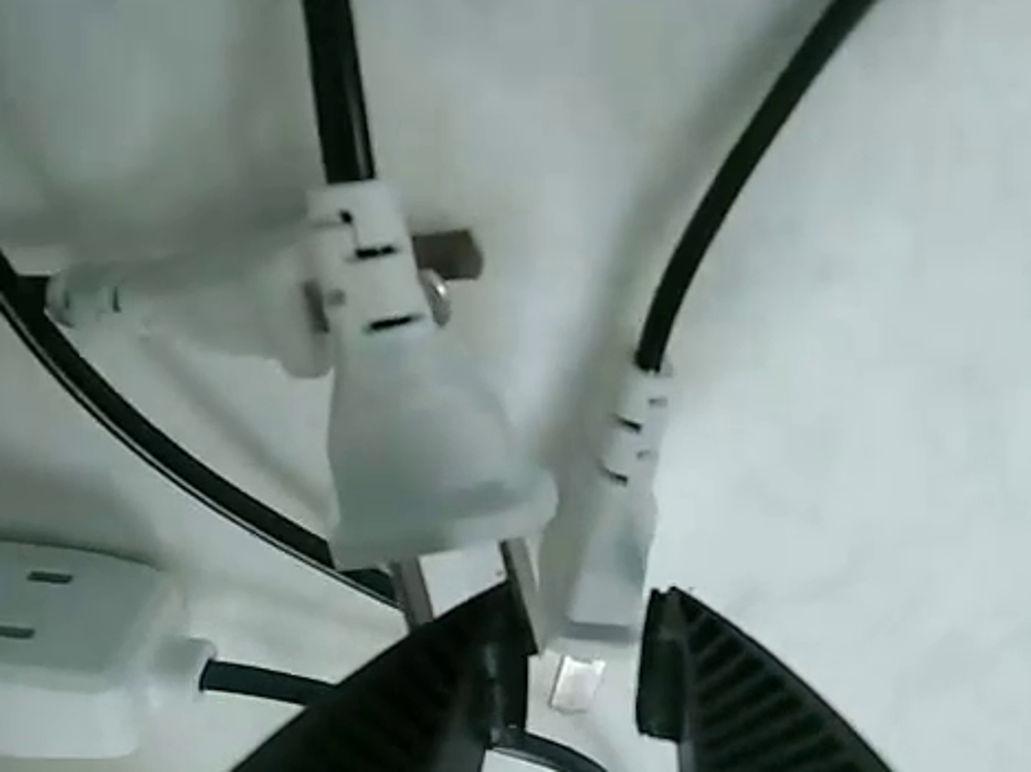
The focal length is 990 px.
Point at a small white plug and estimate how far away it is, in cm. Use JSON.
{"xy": [597, 543], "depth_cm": 12.8}
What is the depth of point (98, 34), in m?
0.113
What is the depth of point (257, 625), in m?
0.166
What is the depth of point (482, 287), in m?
0.125
